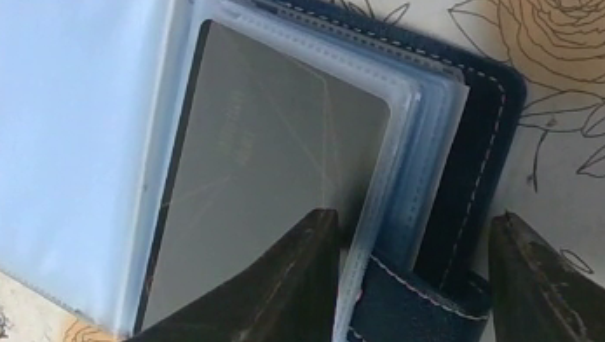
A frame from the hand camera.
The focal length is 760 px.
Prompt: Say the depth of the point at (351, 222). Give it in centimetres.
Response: Its depth is about 15.3 cm.

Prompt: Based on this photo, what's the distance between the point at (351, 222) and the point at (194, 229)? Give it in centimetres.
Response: That's roughly 4.5 cm.

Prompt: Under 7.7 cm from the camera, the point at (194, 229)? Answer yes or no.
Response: No

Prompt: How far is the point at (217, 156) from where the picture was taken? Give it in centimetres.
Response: Its depth is about 17.4 cm.

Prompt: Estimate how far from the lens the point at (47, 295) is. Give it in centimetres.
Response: I'd say 21.9 cm.

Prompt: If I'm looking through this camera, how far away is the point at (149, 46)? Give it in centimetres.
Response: 18.0 cm.

